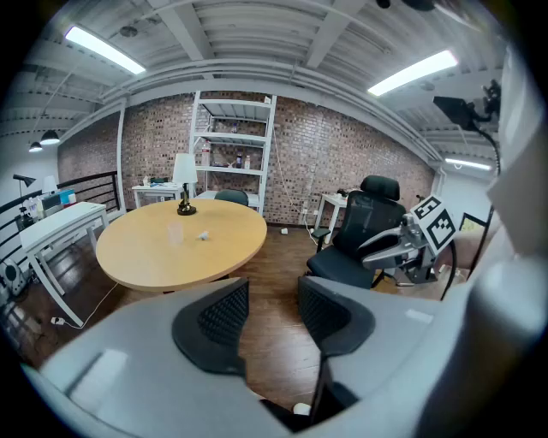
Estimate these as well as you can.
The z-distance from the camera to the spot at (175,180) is 2.1 feet.
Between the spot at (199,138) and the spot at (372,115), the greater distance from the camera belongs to the spot at (372,115).
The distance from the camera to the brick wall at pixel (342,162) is 7.1 feet.
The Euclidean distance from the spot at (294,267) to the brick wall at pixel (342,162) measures 6.8 feet.
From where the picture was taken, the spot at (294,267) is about 5.0 feet away.
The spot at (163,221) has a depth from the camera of 2.0 feet.
